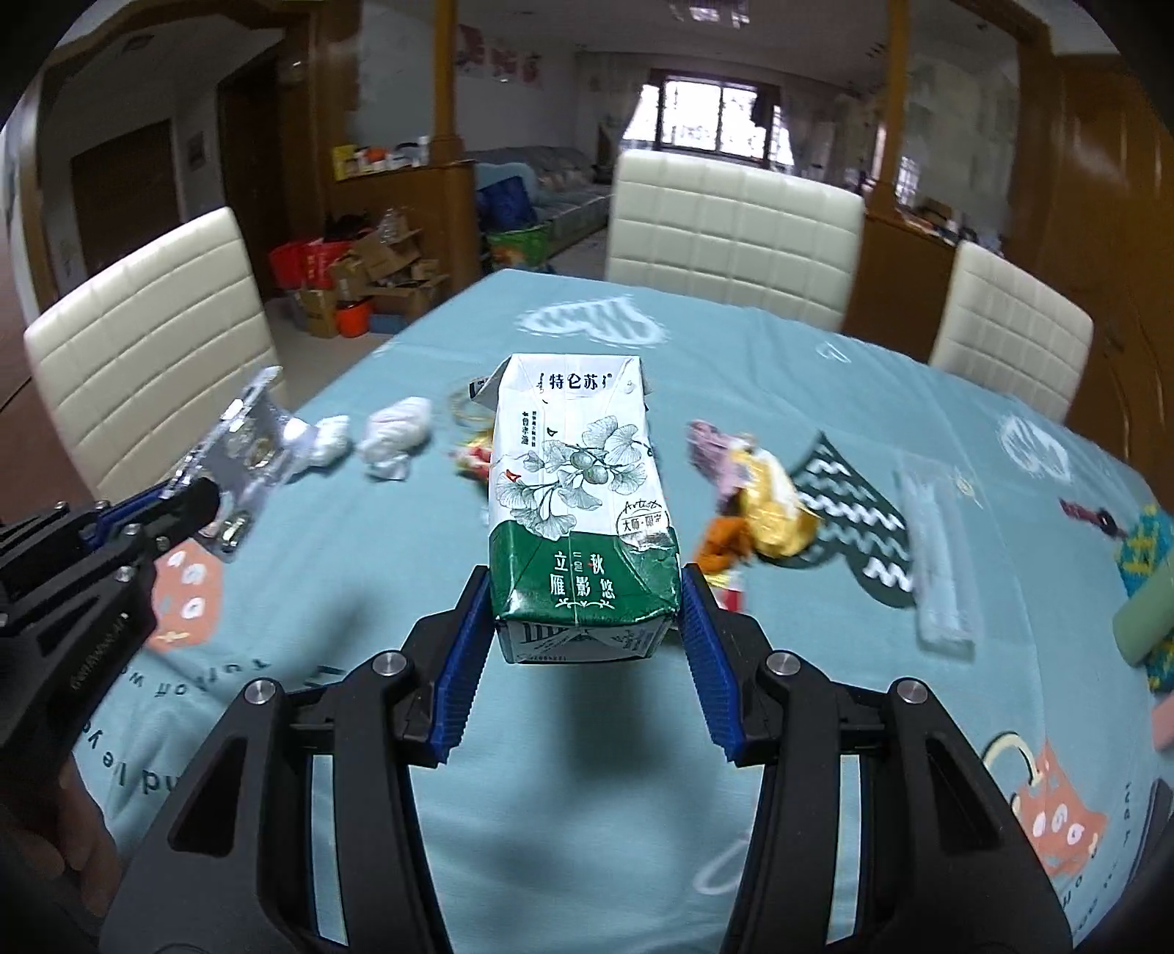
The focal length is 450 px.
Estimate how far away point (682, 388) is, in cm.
39.2
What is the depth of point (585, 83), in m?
4.118
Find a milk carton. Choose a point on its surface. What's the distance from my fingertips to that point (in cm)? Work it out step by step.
Where the fingertips would meet: at (589, 596), depth ≈ 12.9 cm
Milk carton: at (585, 568), depth ≈ 11.0 cm
Ahead = object depth - fingertip depth = 11.0 - 12.9 = -1.9 cm
Right of the fingertips ≈ -0.1 cm
Down from the fingertips ≈ -1.3 cm
Straight-line distance = sqrt(ahead^2 + right^2 + down^2) = sqrt((-1.9)^2 + (-0.1)^2 + (-1.3)^2) = 2.3 cm
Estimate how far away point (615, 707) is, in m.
0.187
